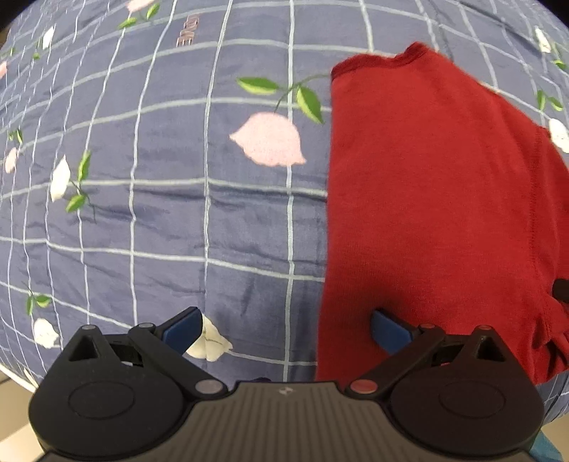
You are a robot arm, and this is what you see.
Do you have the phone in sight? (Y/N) N
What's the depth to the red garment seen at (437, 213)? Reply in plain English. About 15.6 cm from the camera.
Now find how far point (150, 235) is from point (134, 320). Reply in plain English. roughly 7.9 cm
